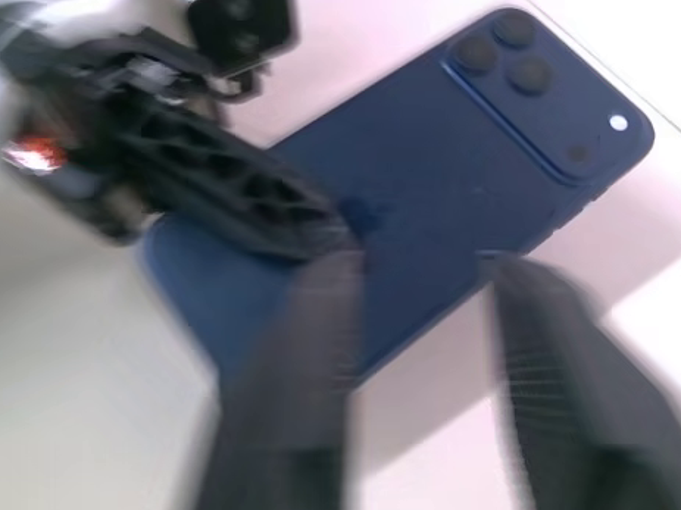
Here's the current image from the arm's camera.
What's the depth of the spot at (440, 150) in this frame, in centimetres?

Approx. 18.1 cm.

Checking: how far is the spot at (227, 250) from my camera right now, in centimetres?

Approx. 16.2 cm.

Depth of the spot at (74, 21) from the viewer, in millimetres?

Approx. 172 mm.

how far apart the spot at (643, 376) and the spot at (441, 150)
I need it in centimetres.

Approx. 12.4 cm.

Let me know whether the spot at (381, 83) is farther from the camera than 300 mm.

No.

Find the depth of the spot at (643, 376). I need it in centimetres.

Approx. 6.7 cm.

